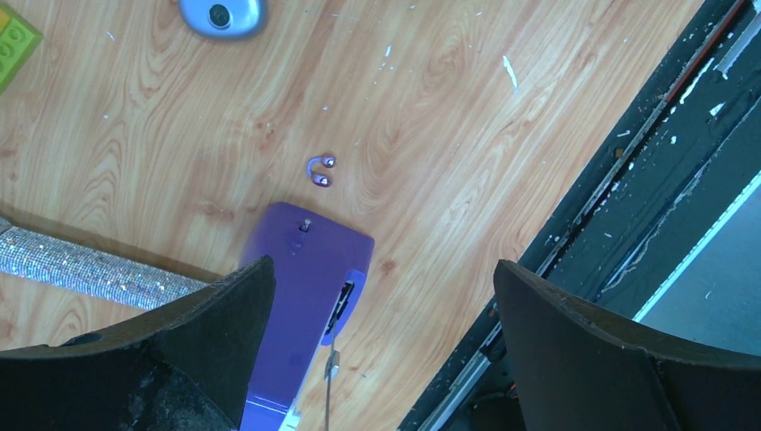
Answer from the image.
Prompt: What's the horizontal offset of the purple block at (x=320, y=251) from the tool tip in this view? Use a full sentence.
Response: Relative to the jaws, the side-to-side position of the purple block at (x=320, y=251) is 5.3 cm left.

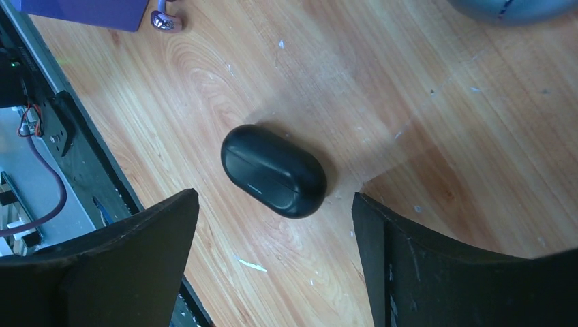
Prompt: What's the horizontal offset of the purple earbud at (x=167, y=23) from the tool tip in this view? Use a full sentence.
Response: Relative to the jaws, the side-to-side position of the purple earbud at (x=167, y=23) is 6.5 cm left.

